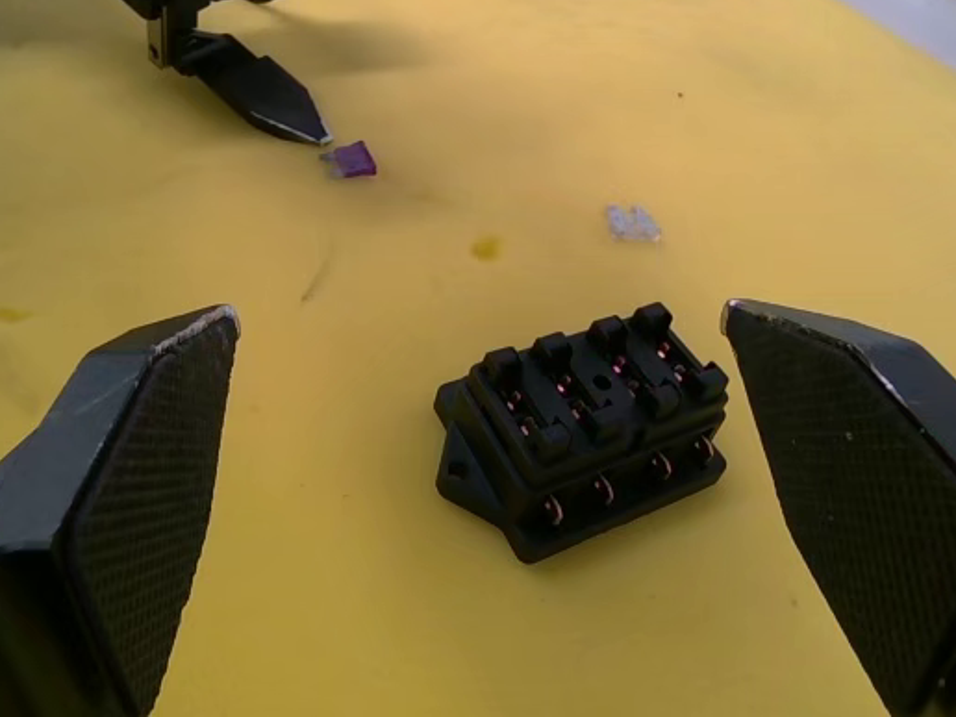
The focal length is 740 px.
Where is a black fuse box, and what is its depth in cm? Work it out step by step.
Location: (586, 430)
Edges: (440, 489), (717, 368)
Apparent size = √((717 − 440)² + (489 − 368)²) = 302 px
Actual size ≈ 7.8 cm
Depth = focal length × actual size / apparent size = 740 × 7.8 / 302 = 19.1 cm
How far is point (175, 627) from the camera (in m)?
0.08
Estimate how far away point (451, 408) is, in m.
0.20
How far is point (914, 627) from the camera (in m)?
0.07
